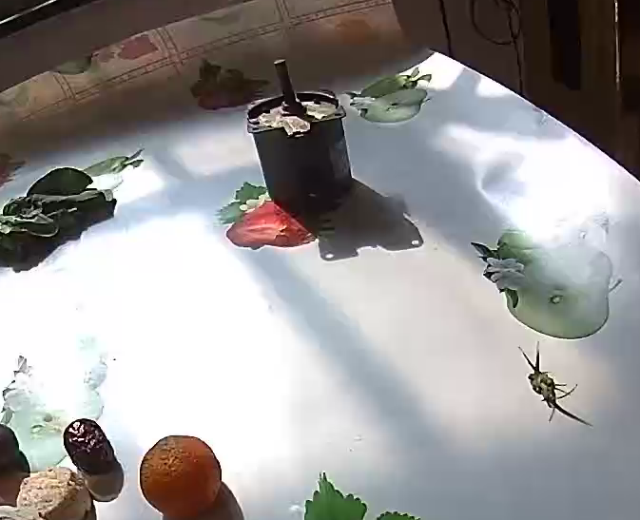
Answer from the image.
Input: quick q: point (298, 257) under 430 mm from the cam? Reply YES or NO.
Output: YES
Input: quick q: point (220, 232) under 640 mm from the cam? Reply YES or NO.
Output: YES
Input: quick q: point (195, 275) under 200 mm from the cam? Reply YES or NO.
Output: NO
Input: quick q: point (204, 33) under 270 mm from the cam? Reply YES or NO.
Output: NO
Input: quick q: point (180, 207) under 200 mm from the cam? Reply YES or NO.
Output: NO
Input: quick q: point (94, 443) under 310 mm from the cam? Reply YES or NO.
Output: YES
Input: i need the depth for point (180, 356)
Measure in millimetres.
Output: about 275 mm
